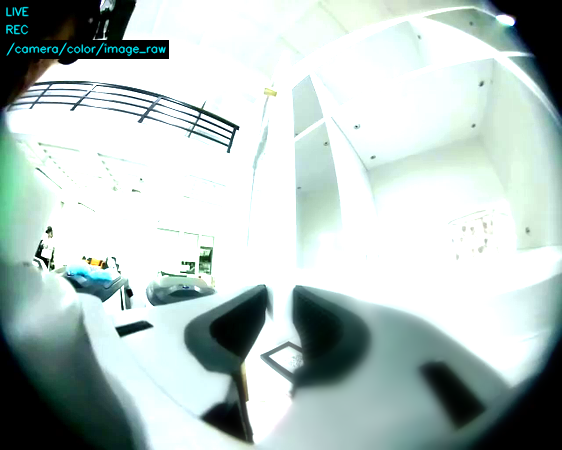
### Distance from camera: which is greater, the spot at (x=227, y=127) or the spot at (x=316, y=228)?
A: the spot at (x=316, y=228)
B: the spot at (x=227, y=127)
B

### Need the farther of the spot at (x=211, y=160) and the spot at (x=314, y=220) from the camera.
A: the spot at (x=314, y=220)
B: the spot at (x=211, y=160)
B

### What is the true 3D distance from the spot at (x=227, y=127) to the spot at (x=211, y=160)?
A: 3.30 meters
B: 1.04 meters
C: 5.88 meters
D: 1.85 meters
B

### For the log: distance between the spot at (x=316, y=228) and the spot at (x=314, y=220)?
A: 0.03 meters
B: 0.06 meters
A

